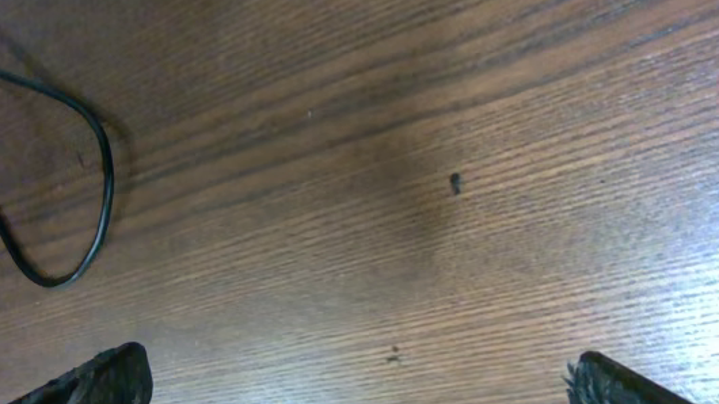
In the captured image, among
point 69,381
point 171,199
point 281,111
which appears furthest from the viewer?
point 171,199

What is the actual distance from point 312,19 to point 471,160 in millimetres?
72

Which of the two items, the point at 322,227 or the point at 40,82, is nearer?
the point at 322,227

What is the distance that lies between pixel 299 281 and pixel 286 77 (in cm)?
7.6

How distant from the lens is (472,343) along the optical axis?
0.16 meters

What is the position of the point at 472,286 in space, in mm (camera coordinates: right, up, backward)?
(39, -29, -152)

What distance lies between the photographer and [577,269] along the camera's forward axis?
14.1cm

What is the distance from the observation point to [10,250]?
0.701 ft

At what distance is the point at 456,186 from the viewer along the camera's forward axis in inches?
5.80

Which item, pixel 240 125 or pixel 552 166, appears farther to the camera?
pixel 240 125

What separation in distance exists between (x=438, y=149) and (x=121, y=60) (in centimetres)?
13.2

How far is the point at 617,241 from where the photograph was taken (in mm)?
136

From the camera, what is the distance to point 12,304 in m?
0.22

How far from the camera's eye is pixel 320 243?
16.6cm

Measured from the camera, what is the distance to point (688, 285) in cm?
13.2

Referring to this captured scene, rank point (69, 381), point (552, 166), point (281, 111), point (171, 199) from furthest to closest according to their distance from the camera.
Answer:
1. point (171, 199)
2. point (281, 111)
3. point (552, 166)
4. point (69, 381)

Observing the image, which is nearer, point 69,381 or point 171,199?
point 69,381

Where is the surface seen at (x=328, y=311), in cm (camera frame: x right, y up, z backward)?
(-1.2, -4.2, -17.0)

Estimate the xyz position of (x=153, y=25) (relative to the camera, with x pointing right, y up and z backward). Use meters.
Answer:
(-0.079, 0.068, -0.170)

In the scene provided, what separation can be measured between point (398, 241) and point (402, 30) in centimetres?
7.1

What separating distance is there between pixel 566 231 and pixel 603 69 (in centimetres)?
5.0

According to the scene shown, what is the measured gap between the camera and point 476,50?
0.453 feet
